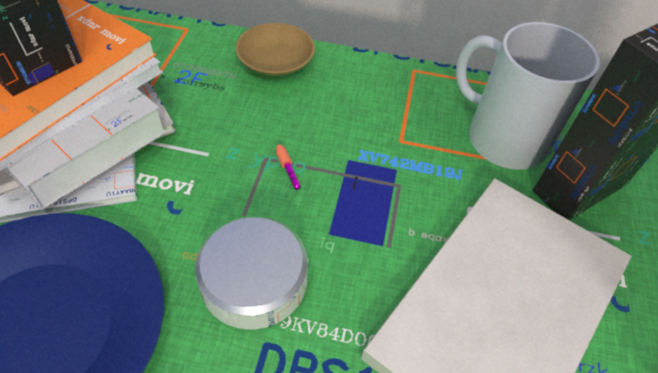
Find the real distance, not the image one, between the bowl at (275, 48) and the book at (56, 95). Approximately 250 mm
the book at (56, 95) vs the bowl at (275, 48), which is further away The bowl
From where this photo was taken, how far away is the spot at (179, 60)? Approximately 579 mm
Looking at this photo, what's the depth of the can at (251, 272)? Approximately 387 mm
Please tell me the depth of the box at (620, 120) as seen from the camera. Approximately 383 mm
